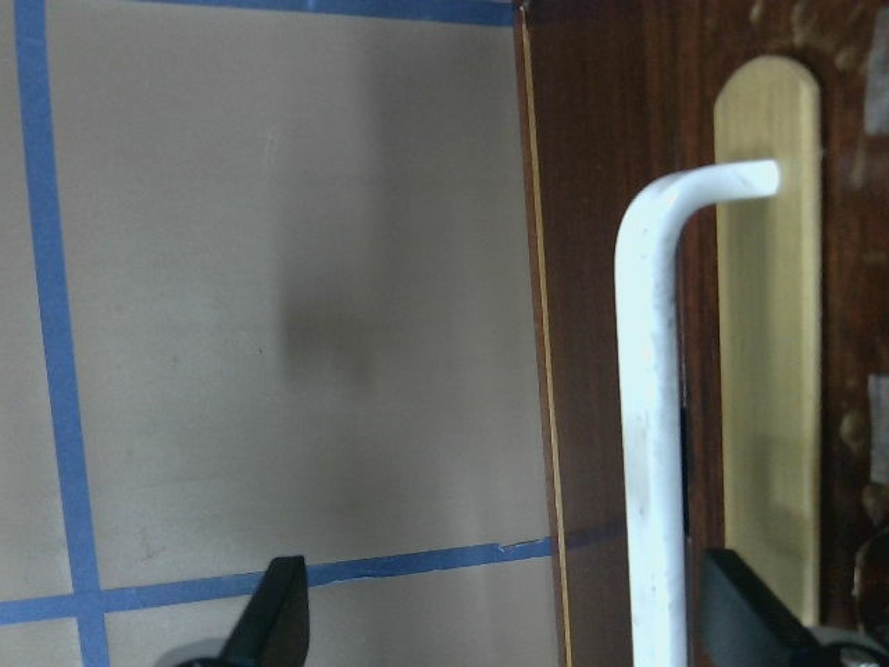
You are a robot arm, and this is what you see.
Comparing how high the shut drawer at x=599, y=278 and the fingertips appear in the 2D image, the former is higher.
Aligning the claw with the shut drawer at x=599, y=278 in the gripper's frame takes 43 mm to the right and 70 mm up.
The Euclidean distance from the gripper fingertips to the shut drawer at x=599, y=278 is 115 mm.
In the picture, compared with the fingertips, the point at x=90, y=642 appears lower.
